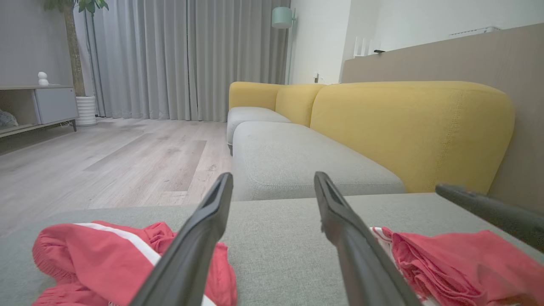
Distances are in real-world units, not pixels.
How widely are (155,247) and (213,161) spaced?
1.503 metres

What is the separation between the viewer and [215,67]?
10.758 feet

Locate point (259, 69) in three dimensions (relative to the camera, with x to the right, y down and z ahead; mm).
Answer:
(-199, -1539, 3428)

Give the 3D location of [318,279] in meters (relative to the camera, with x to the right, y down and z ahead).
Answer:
(0.054, 0.136, 0.239)

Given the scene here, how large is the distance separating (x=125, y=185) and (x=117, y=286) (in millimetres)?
1246

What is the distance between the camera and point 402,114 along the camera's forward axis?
0.781 m

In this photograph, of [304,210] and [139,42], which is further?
[139,42]

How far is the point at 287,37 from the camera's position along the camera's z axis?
3350 mm

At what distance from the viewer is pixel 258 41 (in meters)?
3.284

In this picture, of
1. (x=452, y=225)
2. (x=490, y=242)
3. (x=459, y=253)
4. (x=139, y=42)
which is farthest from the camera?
(x=139, y=42)

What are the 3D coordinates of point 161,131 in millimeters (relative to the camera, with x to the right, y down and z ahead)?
(-1364, -383, 2540)

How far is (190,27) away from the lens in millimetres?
3035

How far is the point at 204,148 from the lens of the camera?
79.38 inches

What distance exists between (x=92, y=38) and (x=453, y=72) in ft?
13.486

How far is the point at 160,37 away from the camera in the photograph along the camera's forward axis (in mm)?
2993

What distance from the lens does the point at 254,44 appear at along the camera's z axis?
129.35 inches

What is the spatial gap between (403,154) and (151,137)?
237.2 cm

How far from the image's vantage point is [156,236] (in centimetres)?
22.1

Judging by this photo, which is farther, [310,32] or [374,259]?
[310,32]

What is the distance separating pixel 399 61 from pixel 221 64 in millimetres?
2784

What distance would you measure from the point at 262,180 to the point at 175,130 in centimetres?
241.1

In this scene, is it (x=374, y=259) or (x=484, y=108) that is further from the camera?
(x=484, y=108)

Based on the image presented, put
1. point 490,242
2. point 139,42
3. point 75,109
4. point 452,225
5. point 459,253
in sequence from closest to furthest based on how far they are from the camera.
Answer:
point 459,253 → point 490,242 → point 452,225 → point 75,109 → point 139,42
